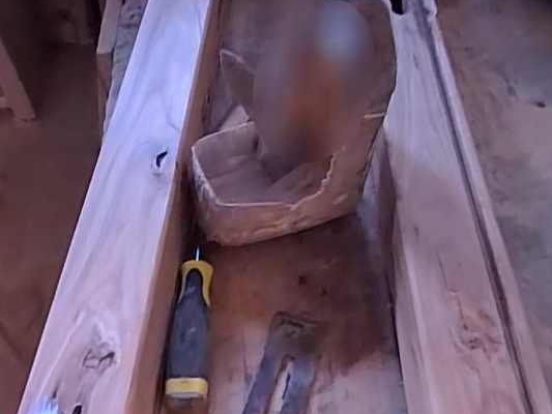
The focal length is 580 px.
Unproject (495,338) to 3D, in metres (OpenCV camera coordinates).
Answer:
(0.148, 0.089, 0.397)

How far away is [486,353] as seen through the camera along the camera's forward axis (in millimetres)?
391

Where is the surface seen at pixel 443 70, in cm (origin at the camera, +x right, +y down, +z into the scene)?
(15.9, -12.9, 55.3)

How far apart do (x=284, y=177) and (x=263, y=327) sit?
0.488ft

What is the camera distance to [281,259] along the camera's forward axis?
1.771 feet

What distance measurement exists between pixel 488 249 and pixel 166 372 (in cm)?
26.0

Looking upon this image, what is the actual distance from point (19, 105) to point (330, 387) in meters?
1.611

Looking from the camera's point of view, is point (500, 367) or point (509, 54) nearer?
point (500, 367)

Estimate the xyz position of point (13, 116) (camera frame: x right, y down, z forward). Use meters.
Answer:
(-0.810, -0.280, 1.776)

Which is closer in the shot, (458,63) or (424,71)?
(424,71)

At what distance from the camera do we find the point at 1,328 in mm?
1351

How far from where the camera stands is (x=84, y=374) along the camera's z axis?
0.397 m

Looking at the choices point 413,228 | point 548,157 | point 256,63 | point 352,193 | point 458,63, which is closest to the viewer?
point 413,228

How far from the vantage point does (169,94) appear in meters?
0.578

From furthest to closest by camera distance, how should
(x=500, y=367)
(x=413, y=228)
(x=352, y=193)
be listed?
1. (x=352, y=193)
2. (x=413, y=228)
3. (x=500, y=367)

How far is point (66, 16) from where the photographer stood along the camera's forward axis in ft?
7.529

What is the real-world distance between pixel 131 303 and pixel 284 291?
5.86 inches

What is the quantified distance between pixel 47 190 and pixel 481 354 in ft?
5.019

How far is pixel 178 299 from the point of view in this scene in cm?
49.3

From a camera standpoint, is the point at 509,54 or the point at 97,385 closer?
the point at 97,385

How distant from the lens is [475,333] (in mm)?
399

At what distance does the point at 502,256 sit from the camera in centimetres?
43.6
